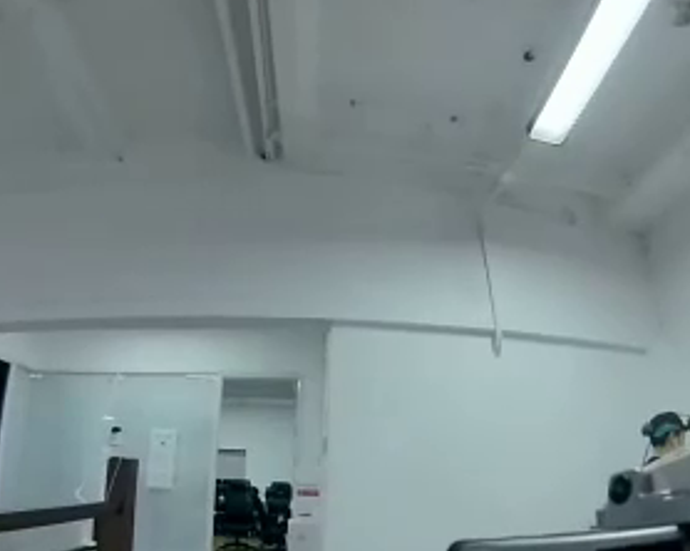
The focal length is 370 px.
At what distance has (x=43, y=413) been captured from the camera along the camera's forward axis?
3.519m

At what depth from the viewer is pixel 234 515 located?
4.618m

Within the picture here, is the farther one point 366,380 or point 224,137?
point 224,137

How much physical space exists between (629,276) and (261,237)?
270.4 cm

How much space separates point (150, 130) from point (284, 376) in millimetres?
2727

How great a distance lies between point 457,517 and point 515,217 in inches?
82.31

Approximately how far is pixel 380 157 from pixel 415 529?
2481 mm

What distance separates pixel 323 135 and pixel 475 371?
1.875m

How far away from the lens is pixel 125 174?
108.55 inches

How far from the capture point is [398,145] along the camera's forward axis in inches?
108.97

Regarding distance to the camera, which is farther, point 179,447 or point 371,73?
point 179,447

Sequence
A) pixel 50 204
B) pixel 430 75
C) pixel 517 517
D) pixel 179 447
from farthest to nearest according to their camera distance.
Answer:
pixel 179 447 > pixel 50 204 > pixel 430 75 > pixel 517 517

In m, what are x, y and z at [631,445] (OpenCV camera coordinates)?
(1.964, 0.969, 2.038)

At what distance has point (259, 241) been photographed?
2477mm

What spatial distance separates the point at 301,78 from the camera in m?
2.312

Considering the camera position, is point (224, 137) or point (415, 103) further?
point (224, 137)

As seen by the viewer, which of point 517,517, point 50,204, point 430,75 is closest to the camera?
point 517,517

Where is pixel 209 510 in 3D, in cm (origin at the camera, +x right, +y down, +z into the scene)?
(-143.4, 238.4, 322.7)

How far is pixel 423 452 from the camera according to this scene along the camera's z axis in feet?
6.318

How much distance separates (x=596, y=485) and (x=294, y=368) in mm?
3126

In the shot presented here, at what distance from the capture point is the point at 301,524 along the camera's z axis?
270.8 cm

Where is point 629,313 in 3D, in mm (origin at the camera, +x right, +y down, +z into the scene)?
(2081, 140, 2492)

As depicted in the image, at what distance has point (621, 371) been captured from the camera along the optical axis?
2.296 meters
